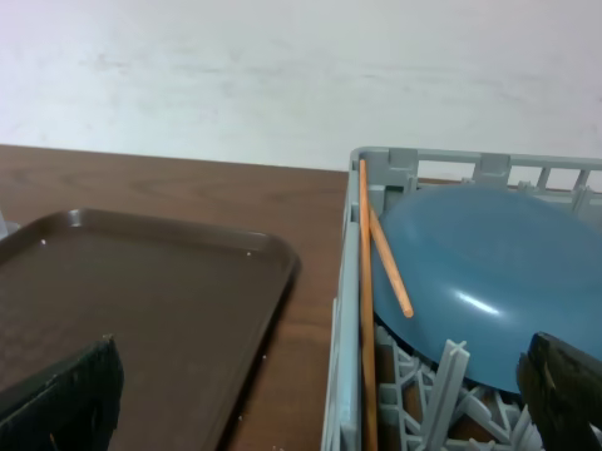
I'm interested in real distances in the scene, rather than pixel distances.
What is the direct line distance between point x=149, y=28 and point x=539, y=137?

Approximately 21.6 in

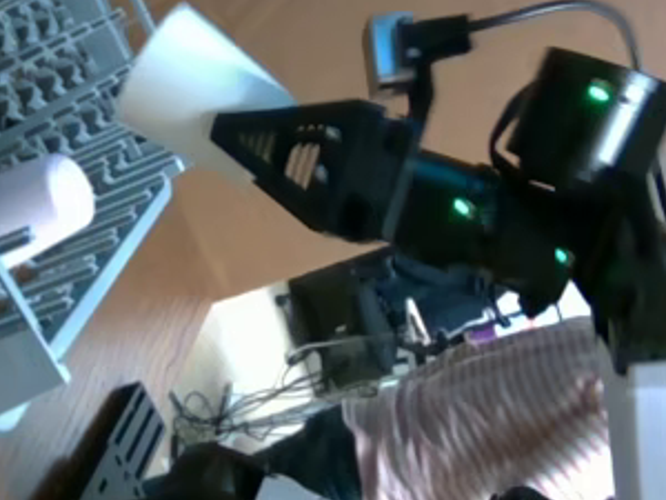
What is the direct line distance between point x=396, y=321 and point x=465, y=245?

Approximately 124.8 in

